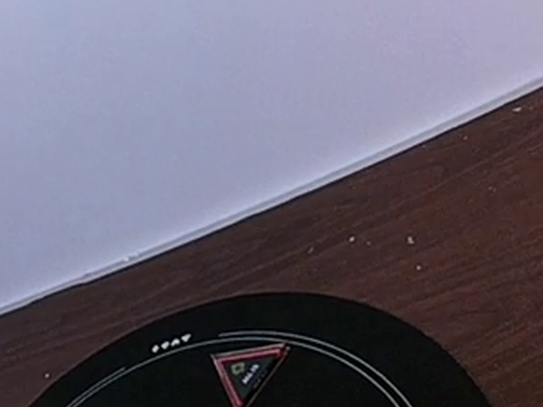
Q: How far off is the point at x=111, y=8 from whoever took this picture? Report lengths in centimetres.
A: 55.5 cm
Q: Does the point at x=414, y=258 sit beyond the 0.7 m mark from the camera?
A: no
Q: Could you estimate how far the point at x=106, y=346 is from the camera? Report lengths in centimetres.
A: 59.4 cm
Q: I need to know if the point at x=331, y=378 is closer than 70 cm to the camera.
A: yes
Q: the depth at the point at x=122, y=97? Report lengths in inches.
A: 24.0 in
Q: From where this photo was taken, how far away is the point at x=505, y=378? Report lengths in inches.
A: 15.3 in
